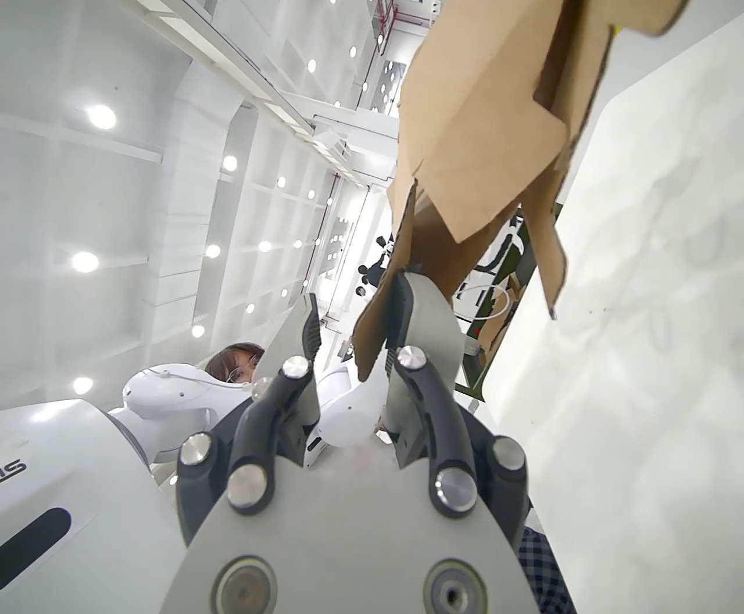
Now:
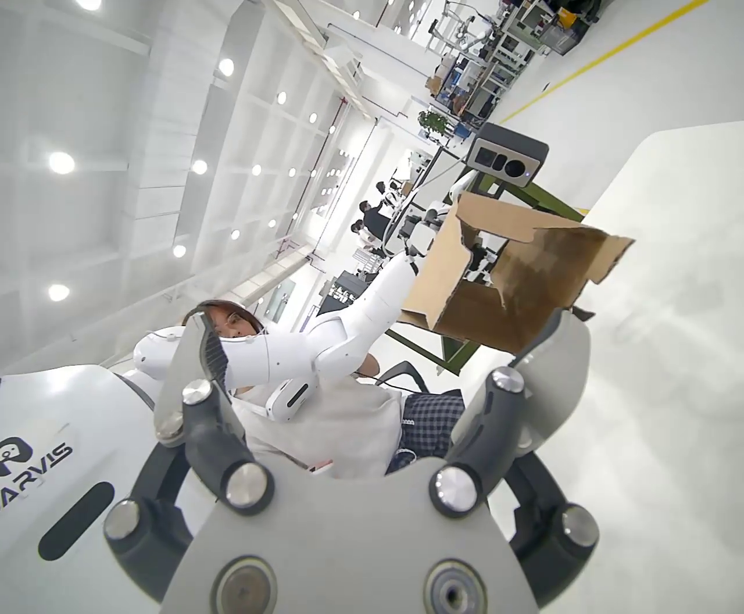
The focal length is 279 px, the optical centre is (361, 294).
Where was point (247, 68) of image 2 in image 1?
[248, 162]
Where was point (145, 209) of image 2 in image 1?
[164, 296]
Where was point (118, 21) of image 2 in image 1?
[132, 136]
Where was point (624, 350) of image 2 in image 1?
[642, 293]
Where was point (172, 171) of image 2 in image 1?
[188, 258]
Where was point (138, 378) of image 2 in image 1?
[124, 416]
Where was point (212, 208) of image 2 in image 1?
[227, 287]
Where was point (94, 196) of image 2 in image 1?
[116, 289]
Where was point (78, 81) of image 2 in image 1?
[99, 189]
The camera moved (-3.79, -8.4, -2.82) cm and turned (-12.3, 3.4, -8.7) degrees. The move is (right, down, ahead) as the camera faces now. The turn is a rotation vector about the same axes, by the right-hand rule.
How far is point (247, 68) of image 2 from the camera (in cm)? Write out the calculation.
Same point in image 1: (248, 162)
Lens distortion: too large to triangulate
Estimated depth ≈ 382.9 cm
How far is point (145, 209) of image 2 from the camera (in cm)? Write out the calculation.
Same point in image 1: (164, 296)
Lens distortion: small
Corrected for the turn = (164, 296) rotated by (12.3, -3.4, 8.7) degrees = (137, 200)
Disparity in y = 200 - 209 = -9 px, too small to triangulate
Estimated depth ≈ 366.7 cm
